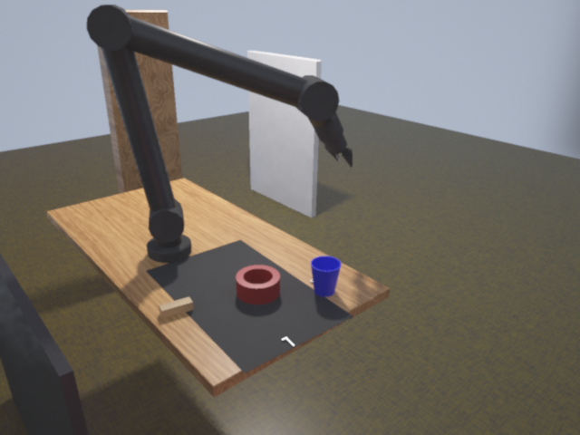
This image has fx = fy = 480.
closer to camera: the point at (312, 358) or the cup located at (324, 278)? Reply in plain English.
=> The cup located at (324, 278), I think.
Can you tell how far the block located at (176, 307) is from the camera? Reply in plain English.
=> It's roughly 113 cm from the lens.
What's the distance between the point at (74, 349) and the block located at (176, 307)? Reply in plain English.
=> I'd say 122 cm.
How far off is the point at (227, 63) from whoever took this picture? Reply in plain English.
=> It's roughly 115 cm from the lens.
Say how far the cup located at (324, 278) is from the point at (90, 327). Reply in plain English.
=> Just about 150 cm.
